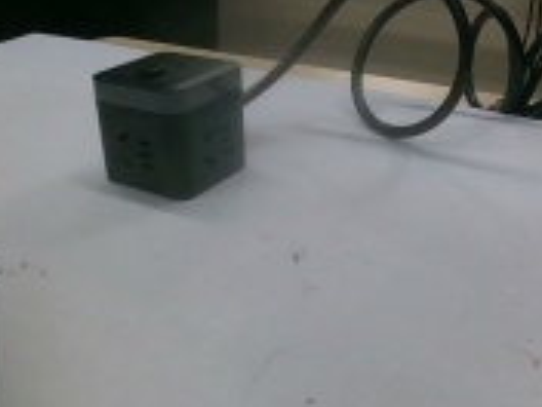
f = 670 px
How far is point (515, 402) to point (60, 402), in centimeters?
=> 14
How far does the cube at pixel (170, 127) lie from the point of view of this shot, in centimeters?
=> 32
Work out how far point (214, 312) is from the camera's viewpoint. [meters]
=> 0.25
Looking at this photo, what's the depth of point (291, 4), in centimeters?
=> 171
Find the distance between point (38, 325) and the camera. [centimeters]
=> 24
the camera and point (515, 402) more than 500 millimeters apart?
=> No
